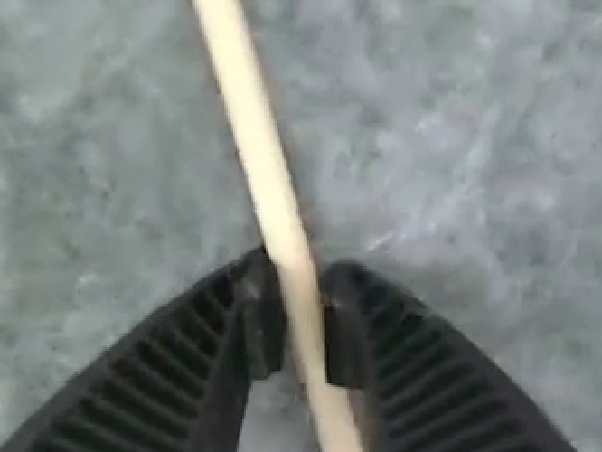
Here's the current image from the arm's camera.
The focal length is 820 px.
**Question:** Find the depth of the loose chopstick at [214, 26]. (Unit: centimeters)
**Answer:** 12.1

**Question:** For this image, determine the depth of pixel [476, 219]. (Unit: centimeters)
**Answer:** 13.2

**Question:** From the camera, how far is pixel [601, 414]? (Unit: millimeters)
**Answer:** 141

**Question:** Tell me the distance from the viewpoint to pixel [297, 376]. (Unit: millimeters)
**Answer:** 139

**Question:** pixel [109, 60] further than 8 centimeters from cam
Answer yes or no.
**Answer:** yes

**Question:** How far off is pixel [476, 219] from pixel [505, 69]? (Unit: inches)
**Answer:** 1.0

